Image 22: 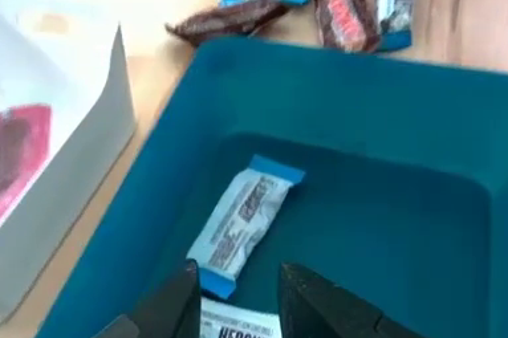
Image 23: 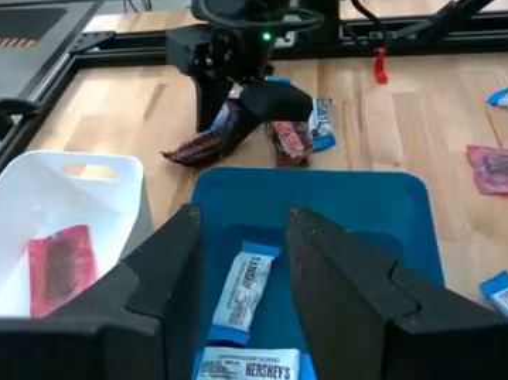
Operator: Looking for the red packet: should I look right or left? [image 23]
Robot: left
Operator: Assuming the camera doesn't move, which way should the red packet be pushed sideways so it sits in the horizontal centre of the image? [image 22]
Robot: right
